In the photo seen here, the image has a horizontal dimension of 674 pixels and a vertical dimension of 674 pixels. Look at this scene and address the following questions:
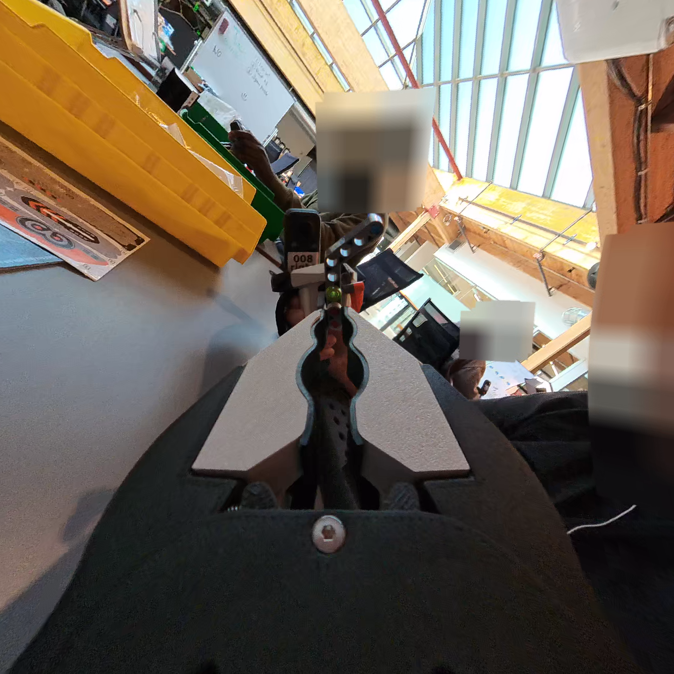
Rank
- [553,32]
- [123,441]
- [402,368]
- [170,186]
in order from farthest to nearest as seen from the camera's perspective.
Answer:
[553,32] → [170,186] → [123,441] → [402,368]

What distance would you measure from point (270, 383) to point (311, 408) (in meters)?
0.02

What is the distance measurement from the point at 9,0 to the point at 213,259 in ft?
0.87

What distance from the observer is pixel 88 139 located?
299mm

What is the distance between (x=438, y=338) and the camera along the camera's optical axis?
1.75 meters

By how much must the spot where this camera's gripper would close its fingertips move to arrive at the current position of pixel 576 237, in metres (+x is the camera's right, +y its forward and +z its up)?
(3.772, 4.292, 1.544)

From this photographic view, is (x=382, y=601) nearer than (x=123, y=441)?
Yes

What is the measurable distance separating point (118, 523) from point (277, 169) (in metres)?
2.57

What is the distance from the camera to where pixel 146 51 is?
2.889ft

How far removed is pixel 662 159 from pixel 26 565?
4185 mm

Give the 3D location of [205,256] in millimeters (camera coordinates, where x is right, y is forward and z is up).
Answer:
(-188, 405, 116)

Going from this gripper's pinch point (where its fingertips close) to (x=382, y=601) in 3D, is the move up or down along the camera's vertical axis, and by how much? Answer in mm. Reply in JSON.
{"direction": "down", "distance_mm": 54}

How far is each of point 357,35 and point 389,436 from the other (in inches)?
279.04

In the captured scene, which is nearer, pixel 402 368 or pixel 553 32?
pixel 402 368

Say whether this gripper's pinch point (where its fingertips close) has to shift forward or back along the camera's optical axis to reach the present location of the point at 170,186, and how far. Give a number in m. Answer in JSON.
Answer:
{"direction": "forward", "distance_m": 0.189}

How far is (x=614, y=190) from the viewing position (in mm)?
2578

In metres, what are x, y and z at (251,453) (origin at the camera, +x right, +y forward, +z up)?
(-0.021, 0.068, -0.028)

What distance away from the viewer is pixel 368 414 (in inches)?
3.06

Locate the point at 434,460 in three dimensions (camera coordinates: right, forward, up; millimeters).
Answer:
(23, 66, -29)

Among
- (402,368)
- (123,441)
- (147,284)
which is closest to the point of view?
(402,368)

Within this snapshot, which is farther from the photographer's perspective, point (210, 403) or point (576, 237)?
point (576, 237)

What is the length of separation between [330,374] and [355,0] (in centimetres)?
724.9

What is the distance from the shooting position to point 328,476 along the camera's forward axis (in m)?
0.26

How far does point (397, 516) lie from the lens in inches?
2.06

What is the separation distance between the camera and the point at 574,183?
15.512ft

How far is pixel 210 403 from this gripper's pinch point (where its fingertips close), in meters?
0.09

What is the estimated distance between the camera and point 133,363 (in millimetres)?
199
